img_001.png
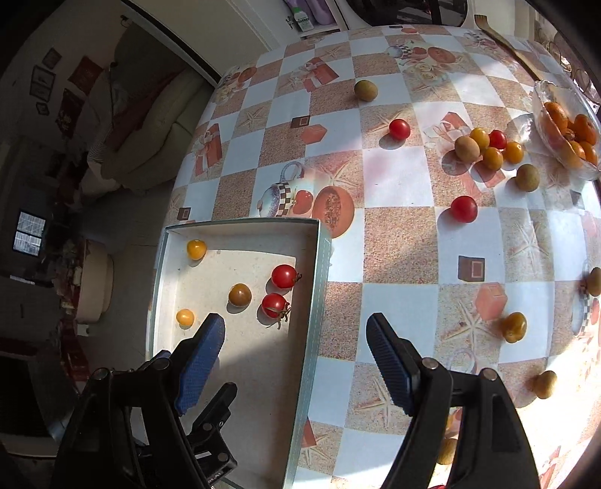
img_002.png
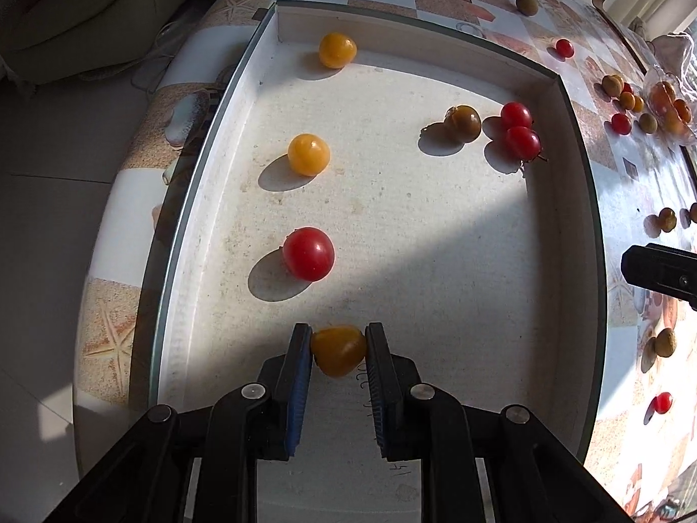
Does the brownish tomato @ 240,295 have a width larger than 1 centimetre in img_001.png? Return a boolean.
True
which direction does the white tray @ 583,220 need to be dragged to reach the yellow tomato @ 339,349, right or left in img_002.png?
Left
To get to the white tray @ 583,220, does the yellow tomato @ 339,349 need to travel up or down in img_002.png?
Up
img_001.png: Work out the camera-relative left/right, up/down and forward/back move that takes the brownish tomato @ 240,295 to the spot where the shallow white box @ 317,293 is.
Right 6.8 centimetres; up 0.8 centimetres; back 3.7 centimetres
